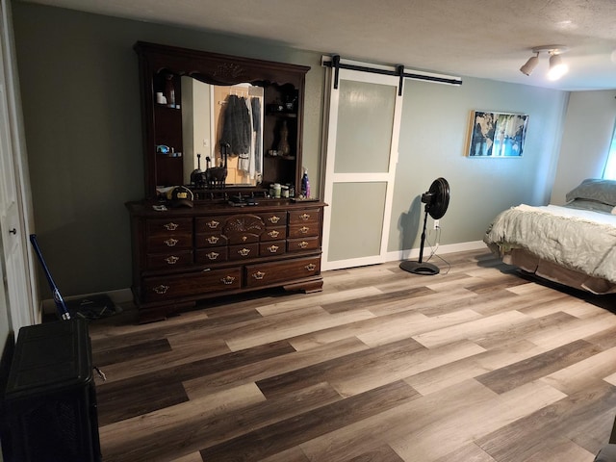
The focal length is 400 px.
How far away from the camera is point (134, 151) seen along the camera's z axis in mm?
3170

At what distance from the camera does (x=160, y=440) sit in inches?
76.1

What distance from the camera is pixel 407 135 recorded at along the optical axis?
4.54m

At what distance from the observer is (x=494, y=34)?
2.80 metres

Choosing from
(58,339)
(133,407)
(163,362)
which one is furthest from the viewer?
(163,362)

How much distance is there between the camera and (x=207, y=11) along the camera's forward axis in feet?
8.58

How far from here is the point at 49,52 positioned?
2.78m

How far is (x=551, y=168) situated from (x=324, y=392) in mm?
5329

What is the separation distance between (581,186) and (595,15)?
11.5 ft

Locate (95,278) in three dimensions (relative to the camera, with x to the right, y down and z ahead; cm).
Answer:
(-171, 38, 324)

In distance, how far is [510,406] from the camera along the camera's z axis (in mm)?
2307

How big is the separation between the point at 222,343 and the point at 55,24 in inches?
97.5

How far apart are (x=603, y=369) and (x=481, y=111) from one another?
3.26 metres

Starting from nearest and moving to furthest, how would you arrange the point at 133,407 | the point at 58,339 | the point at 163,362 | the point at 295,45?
the point at 58,339
the point at 133,407
the point at 163,362
the point at 295,45

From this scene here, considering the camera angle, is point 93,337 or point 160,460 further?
point 93,337

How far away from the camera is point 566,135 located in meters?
5.78

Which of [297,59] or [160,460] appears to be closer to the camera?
[160,460]

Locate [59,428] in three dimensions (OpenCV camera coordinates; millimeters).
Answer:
(-862, 685, 1394)

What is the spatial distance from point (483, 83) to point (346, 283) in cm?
301

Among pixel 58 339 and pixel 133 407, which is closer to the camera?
pixel 58 339

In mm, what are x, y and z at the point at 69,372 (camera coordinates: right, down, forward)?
(-829, 491, 1399)

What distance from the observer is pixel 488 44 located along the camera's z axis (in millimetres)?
3123

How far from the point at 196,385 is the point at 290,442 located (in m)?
0.69
